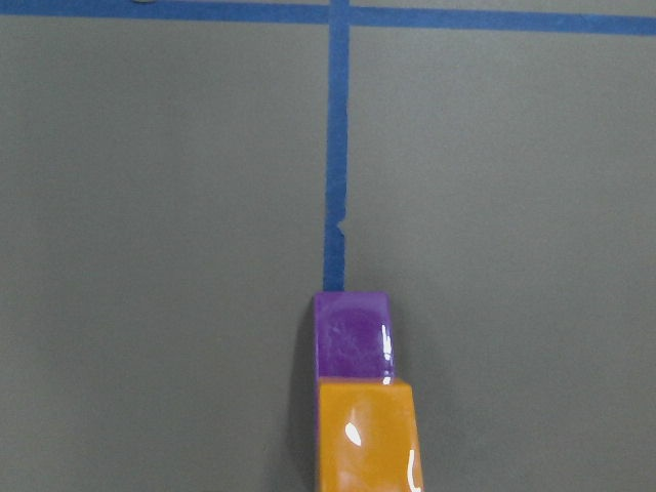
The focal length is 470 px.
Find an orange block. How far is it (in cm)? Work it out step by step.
Position in the image: (367, 443)
Opposite edges: (319, 435), (416, 435)
Size in pixels = 416 - 319 = 97 px
Actual size ~ 3.2 cm
Depth = focal length * actual size / size in pixels = 470 * 3.2 / 97 = 15.5 cm
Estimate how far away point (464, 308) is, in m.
0.217
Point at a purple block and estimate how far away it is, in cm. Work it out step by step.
Position in the image: (352, 320)
Opposite edges: (315, 335), (391, 335)
Size in pixels = 391 - 315 = 76 px
Actual size ~ 3.0 cm
Depth = focal length * actual size / size in pixels = 470 * 3.0 / 76 = 18.6 cm
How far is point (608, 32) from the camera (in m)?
0.234
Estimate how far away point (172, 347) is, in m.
0.211
